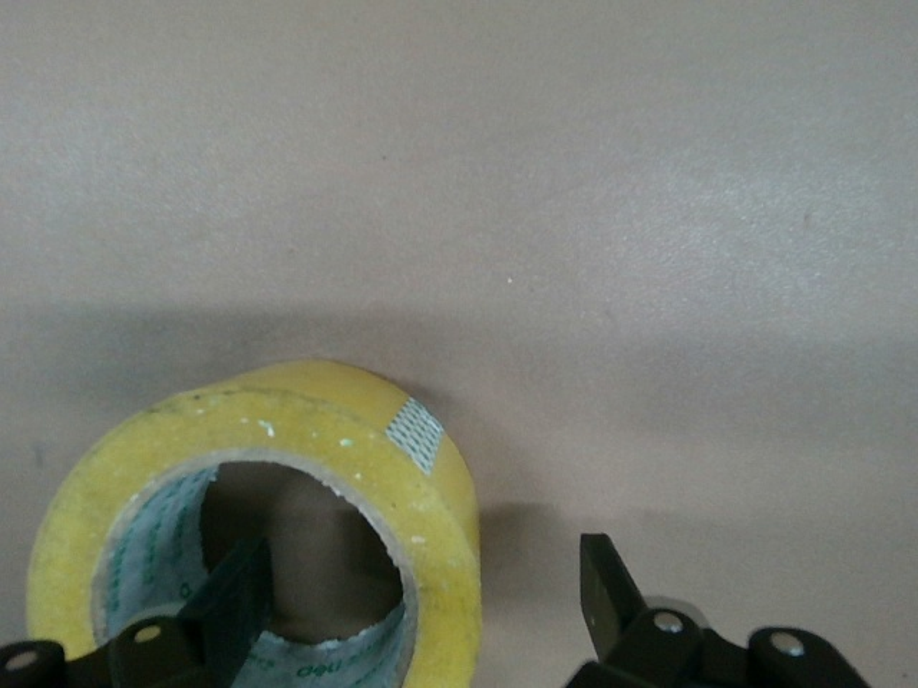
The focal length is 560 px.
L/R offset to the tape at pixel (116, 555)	7.3 cm left
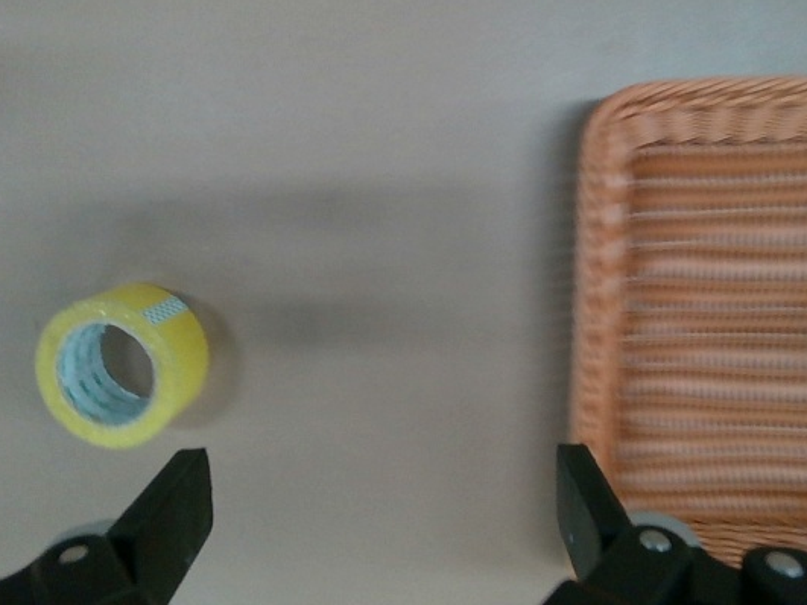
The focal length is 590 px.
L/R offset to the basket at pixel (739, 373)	23.1 cm right
